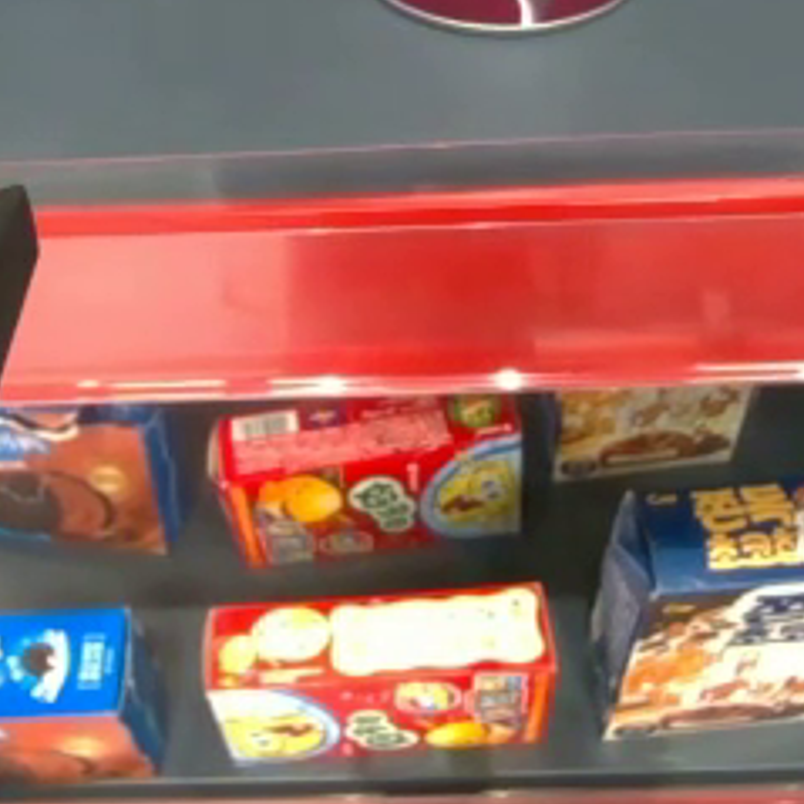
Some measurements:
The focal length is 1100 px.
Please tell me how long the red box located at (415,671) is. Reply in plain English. It measures roughly 14.2 centimeters.
